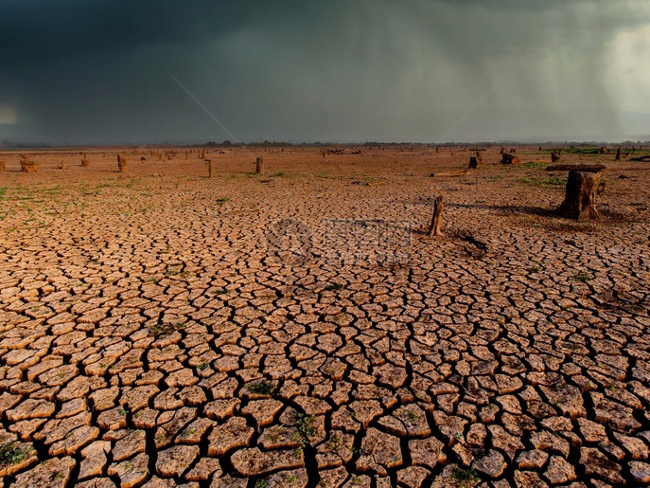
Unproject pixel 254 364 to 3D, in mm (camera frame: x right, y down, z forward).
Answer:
(-645, 1097, 3545)

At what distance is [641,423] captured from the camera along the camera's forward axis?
2.72 m

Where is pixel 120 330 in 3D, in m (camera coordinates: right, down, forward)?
(-2.17, 0.92, 4.18)

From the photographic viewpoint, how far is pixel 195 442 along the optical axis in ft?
8.72

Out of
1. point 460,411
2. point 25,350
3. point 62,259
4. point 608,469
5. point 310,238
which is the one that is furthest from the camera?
point 310,238

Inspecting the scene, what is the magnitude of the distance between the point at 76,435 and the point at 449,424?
103 inches

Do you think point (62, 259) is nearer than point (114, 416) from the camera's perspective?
No

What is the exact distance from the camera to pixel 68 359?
3.65 m

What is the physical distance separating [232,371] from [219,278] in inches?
96.7

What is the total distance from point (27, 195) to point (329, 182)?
1153 cm

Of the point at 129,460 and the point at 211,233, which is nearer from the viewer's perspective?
the point at 129,460

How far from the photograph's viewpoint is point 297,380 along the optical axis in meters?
3.31

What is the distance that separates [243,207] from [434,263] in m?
6.76

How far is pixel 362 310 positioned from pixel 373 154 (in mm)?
49945

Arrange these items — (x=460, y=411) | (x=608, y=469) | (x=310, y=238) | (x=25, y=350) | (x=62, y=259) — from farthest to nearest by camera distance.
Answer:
(x=310, y=238), (x=62, y=259), (x=25, y=350), (x=460, y=411), (x=608, y=469)

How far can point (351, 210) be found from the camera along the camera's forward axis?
10813 mm

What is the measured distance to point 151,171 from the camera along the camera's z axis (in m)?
24.6

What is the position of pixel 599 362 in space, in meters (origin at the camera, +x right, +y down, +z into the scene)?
(2.52, 1.08, 3.44)

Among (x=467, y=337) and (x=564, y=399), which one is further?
(x=467, y=337)

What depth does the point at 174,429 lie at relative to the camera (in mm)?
2775

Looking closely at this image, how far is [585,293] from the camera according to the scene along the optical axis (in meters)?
4.95

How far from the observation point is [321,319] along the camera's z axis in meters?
4.40

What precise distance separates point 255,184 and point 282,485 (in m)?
16.2
